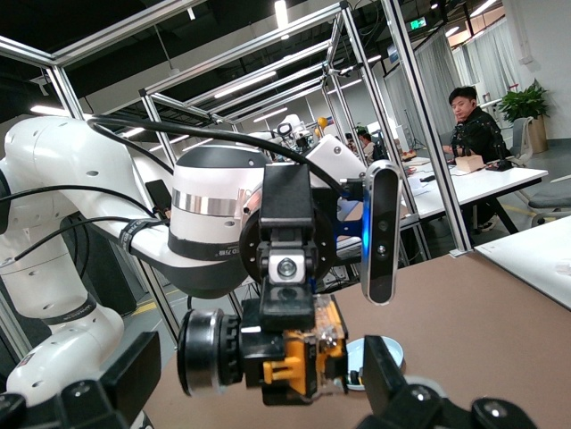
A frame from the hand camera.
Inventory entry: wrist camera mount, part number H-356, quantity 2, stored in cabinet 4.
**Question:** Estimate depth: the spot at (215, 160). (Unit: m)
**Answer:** Roughly 0.323 meters.

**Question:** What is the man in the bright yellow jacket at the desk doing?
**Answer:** His jacket is black, not yellow; he's sitting at the desk.

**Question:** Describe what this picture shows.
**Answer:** A white robot arm with a black and orange gripper and a camera attached reaches over a brown table inside a metal frame, with a person sitting at a white desk in the office behind.

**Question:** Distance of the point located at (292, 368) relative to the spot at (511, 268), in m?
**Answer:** ~1.076 meters

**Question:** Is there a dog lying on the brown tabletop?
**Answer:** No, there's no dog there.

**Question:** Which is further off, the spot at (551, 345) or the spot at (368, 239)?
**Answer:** It's the spot at (551, 345).

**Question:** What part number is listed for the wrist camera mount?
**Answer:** The part number listed is H-356.

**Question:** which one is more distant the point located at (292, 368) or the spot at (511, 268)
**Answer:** The spot at (511, 268) is the farther one.

